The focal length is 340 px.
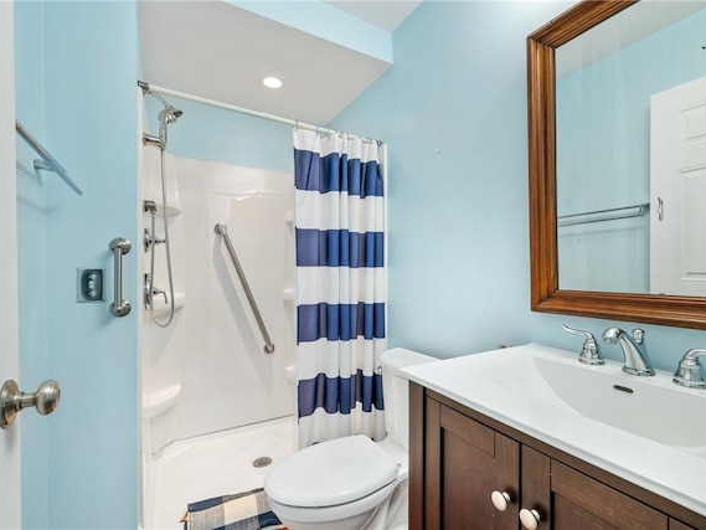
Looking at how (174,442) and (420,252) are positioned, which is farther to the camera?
(174,442)

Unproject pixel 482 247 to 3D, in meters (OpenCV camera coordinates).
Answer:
(0.51, -0.07, 1.33)

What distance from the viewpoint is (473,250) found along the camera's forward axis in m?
1.37

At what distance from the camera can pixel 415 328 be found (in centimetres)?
168

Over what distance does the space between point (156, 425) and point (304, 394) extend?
38.6 inches

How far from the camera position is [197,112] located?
2308 millimetres

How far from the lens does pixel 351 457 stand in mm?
1306

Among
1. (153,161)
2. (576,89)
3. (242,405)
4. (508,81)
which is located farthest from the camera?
(242,405)

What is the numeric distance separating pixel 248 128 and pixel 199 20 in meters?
0.92

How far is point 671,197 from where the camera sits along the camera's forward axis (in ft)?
2.79

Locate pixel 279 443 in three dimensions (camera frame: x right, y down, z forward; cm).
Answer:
(-45, 111, 215)

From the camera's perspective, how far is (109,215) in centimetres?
122

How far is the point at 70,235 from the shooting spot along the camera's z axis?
1.17 meters

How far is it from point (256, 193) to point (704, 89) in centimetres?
219

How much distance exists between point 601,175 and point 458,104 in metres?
0.68

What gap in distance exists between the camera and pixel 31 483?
3.31 ft

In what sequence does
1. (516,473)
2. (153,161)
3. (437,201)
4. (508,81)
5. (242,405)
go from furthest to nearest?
(242,405) → (153,161) → (437,201) → (508,81) → (516,473)

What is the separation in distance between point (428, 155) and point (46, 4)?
4.77ft

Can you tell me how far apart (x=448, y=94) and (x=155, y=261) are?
179 cm

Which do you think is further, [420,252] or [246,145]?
[246,145]

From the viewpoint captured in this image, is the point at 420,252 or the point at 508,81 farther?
the point at 420,252

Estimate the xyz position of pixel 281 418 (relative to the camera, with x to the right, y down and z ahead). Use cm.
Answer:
(-51, 110, 247)

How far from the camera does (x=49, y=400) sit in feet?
1.73
